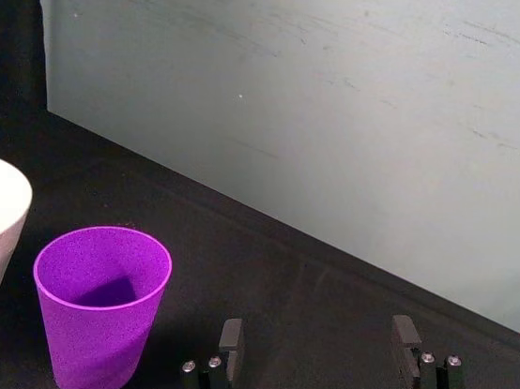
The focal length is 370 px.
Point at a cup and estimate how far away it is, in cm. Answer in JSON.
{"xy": [99, 310], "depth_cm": 16.4}
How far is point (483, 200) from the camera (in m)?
0.64
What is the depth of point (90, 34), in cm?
76.9
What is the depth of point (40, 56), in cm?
78.2
